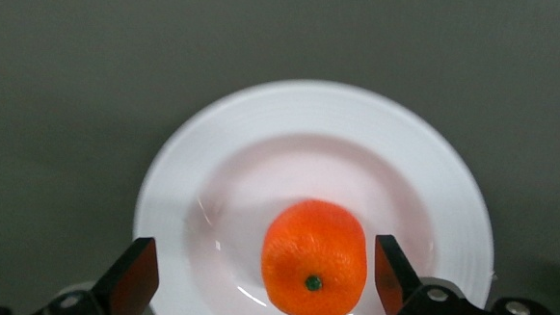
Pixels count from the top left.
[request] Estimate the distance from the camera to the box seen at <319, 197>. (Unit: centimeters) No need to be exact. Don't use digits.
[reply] not in the image
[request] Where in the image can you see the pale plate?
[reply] <269, 125>
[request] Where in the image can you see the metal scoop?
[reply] can't see any metal scoop
